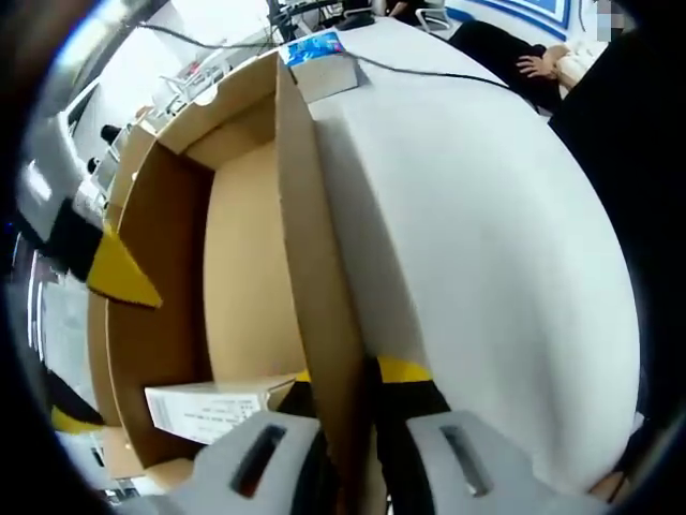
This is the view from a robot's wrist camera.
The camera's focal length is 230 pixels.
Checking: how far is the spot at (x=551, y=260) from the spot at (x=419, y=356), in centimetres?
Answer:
11
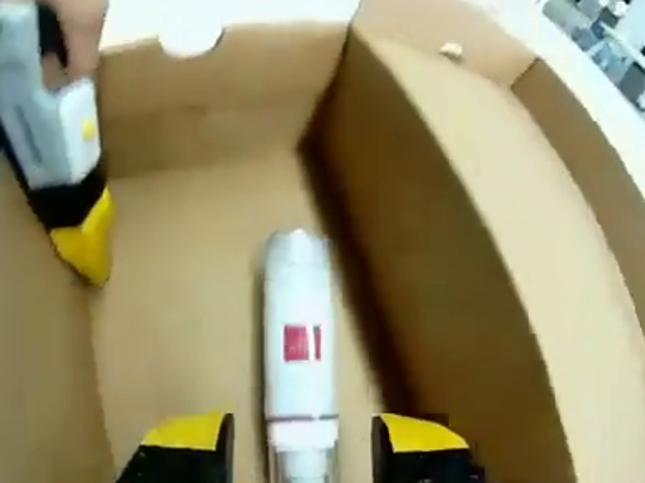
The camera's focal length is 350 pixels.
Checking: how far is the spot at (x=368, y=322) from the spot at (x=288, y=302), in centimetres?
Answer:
5
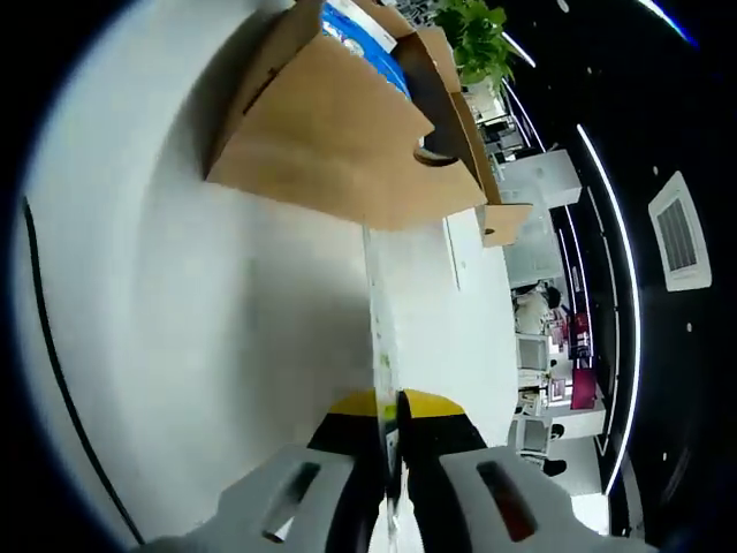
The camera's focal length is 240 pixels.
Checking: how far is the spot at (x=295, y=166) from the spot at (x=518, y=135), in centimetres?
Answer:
586
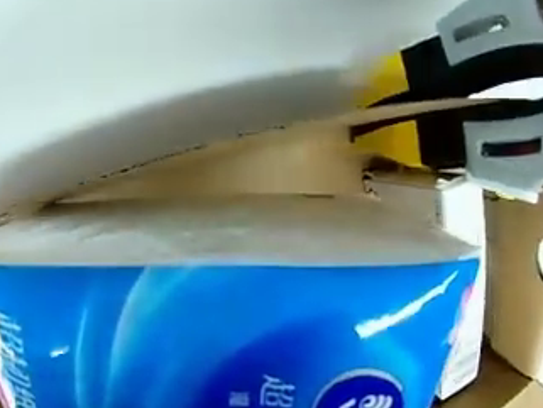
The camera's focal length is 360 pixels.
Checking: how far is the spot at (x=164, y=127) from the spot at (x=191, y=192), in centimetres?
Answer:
4
